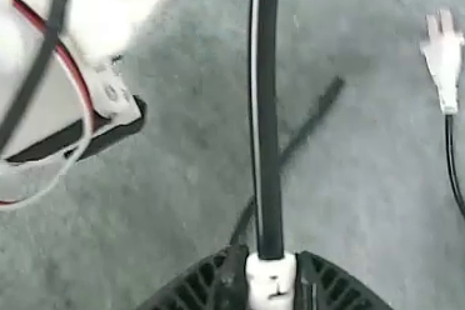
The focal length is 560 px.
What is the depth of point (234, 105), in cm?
29.1
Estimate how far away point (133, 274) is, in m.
0.273
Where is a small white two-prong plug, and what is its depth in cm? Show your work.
Position in the image: (441, 53)
Opposite edges: (425, 59), (461, 63)
Apparent span = √((461 − 425)² + (63 − 59)²) = 36 px
Real span ≈ 1.9 cm
Depth = focal length × real span ÷ apparent span = 560 × 1.9 ÷ 36 = 29.6 cm
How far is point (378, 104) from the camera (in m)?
0.303
